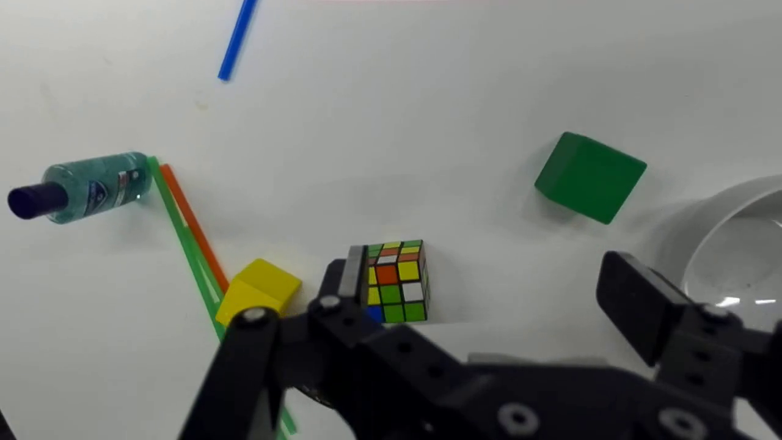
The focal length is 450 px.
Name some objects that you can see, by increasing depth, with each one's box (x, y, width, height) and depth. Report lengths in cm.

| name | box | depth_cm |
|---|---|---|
| green cube | [535, 132, 112, 92] | 32.1 |
| teal bottle | [8, 152, 144, 72] | 33.1 |
| rubik's cube | [362, 240, 68, 83] | 35.6 |
| white bowl | [656, 175, 126, 156] | 36.8 |
| blue straw | [218, 0, 39, 81] | 37.3 |
| yellow cube | [216, 258, 85, 68] | 39.5 |
| orange straw | [160, 164, 68, 131] | 40.8 |
| green straw | [147, 156, 150, 279] | 42.9 |

